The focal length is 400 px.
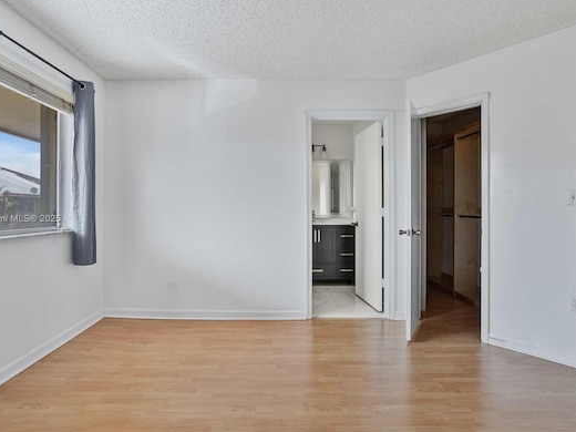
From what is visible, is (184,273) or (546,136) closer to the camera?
(546,136)

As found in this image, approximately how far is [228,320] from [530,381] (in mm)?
2482

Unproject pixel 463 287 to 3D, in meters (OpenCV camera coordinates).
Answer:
(2.13, 0.87, 4.98)

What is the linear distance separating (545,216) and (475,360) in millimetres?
1171

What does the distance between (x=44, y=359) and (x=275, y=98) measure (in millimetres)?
2959

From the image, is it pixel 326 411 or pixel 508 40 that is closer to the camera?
pixel 326 411

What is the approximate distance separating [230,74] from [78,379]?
2828 mm

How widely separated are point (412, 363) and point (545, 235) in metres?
1.37

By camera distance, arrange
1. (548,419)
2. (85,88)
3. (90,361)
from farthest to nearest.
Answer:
(85,88), (90,361), (548,419)

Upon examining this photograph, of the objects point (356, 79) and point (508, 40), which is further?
point (356, 79)

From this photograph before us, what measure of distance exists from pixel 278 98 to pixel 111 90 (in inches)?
65.5

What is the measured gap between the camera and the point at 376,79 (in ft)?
13.1

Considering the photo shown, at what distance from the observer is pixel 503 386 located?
8.17 feet

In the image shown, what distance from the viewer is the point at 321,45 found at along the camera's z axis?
3159 mm

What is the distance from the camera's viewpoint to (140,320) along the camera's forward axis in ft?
12.7

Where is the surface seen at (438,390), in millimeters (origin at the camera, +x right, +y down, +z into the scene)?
(882, 1028, 2397)

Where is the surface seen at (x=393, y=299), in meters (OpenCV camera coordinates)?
(1.04, 0.83, 4.01)

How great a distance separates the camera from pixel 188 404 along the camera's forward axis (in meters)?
2.17

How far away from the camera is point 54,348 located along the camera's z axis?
299 centimetres

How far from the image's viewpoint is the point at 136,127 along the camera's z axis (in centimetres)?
395

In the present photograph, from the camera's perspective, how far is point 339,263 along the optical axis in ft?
18.7

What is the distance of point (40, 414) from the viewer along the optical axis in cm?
204

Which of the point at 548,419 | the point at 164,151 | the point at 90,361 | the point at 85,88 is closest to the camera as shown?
the point at 548,419
